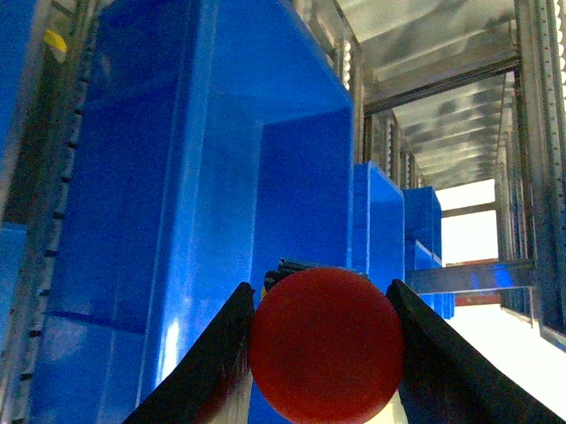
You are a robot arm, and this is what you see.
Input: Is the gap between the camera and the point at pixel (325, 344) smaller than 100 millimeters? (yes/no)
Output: Yes
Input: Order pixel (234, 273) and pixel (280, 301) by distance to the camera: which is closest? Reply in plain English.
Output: Looks like pixel (280, 301).
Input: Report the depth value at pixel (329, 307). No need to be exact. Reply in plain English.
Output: It's about 81 millimeters away.
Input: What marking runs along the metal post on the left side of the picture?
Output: The metal post has a row of evenly spaced holes along it.
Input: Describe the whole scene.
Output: A gripper with dark fingers is holding something in front of a metal rack. Blue plastic bins sit on the rack, and a bright, pale area is visible on the right.
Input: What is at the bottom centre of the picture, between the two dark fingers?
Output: A round, dark red object
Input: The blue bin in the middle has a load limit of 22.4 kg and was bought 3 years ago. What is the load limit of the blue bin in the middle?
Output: The load limit of the blue bin in the middle is 22.4 kg.
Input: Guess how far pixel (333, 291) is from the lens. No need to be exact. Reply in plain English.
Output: 82 millimeters from the camera.
